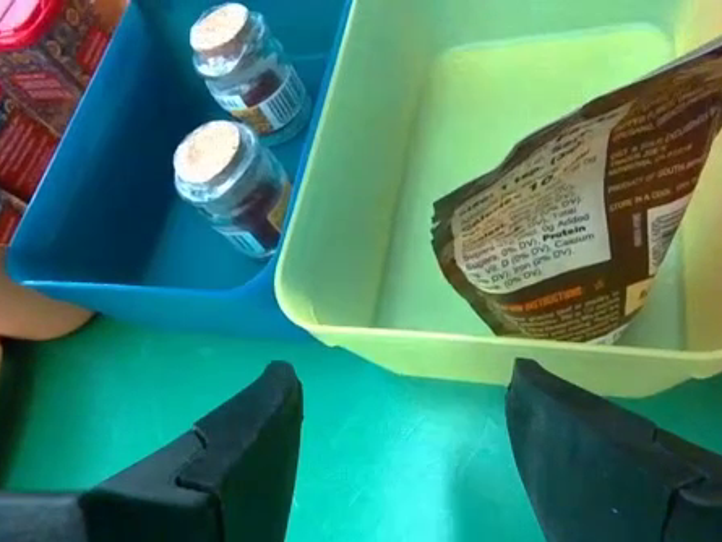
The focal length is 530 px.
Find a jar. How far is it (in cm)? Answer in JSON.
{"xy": [242, 64], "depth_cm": 24.8}
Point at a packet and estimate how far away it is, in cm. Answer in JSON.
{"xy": [552, 232], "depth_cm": 15.5}
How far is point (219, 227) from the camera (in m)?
0.237
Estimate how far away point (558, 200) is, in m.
0.145
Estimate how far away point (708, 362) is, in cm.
13.0
